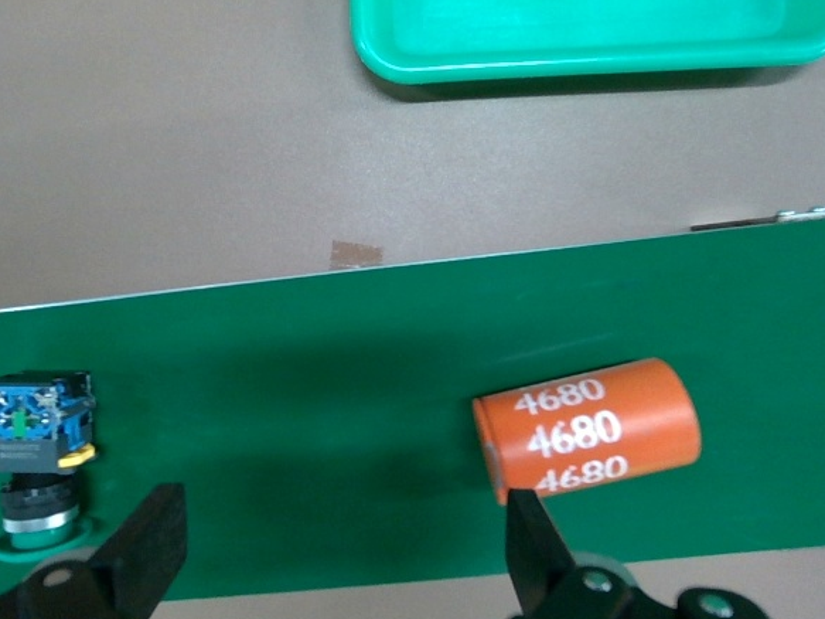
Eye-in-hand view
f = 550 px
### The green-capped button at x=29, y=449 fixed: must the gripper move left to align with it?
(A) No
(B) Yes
B

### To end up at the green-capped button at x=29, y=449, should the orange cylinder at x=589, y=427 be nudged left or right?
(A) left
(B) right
A

